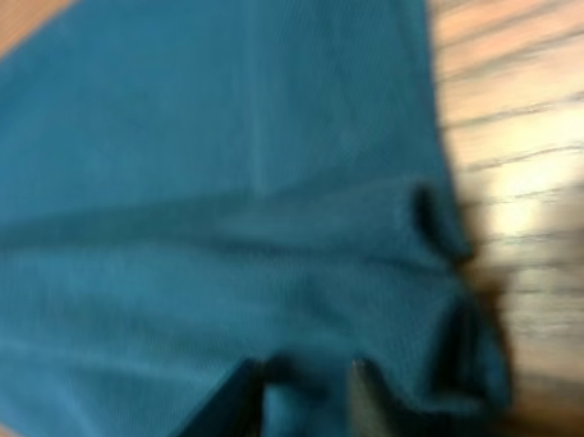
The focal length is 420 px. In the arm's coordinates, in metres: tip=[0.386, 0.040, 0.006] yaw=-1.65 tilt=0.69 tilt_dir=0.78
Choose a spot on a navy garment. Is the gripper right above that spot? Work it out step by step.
Navy garment: pixel (180, 216)
Where the gripper would land: (335, 363)
Gap right in the image: about -0.063 m
Gap up in the image: about 0.039 m
Image right, in the arm's axes = (cos(yaw), sin(yaw)) = (cos(-1.65), sin(-1.65)) = (-0.079, -0.997)
Image up, in the arm's axes = (-sin(yaw), cos(yaw)) = (0.997, -0.079)
Move = gap right * image right + gap up * image up = -0.063 * (-0.079, -0.997) + 0.039 * (0.997, -0.079) = (0.044, 0.060) m
Goal = tip + move = (0.386, 0.040) + (0.044, 0.060) = (0.430, 0.100) m
Distance to move = sqrt(0.044^2 + 0.060^2) = 0.074 m
Lined up (within 0.02 m)? 0.074 >= 0.02, so no
